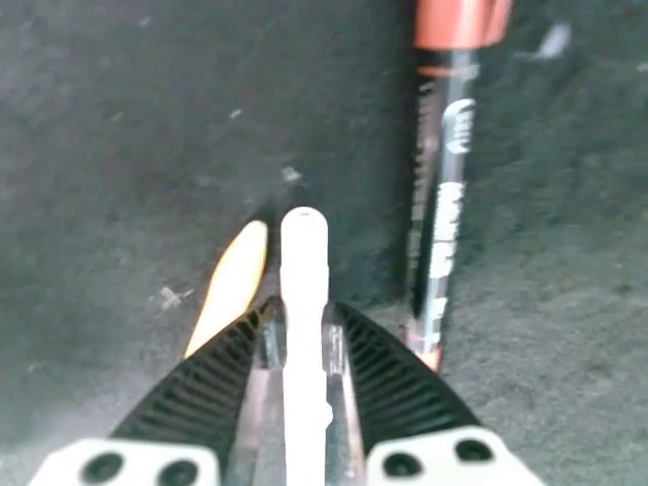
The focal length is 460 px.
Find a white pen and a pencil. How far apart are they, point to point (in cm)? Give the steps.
White pen: at (305, 248), depth: about 13.0 cm
Pencil: at (231, 286), depth: about 13.0 cm
Offset in the image plane: about 2.3 cm
Depth offset = 13.0 - 13.0 = 0.0 cm
Total distance = sqrt(offset in the image plane^2 + depth offset^2) = sqrt(2.3^2 + 0.0^2) = 2.3 cm
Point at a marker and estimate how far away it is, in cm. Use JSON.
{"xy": [443, 201], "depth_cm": 11.4}
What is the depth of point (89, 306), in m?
0.139
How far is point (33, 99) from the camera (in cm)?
11.0
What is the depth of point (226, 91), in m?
0.111
